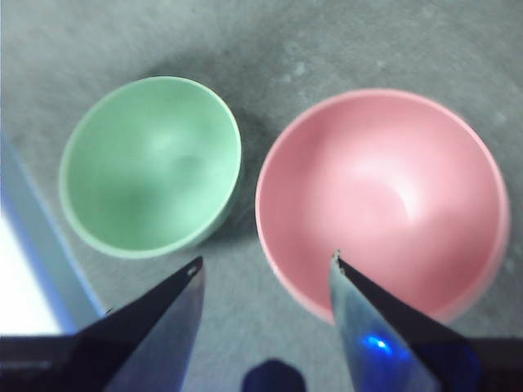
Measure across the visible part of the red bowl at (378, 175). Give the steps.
True size ≈ 15.2 cm
Edge pixels: (256, 206), (507, 205)
Size in pixels = √((507 − 256)² + (206 − 205)²) = 251 px
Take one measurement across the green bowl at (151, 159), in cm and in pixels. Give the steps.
True size ≈ 14.4 cm
Edge pixels: (149, 77), (149, 256)
Size in pixels = 256 − 77 = 179 px
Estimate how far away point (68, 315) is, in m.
0.33
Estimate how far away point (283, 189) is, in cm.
27.2
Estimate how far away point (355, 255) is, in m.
0.29
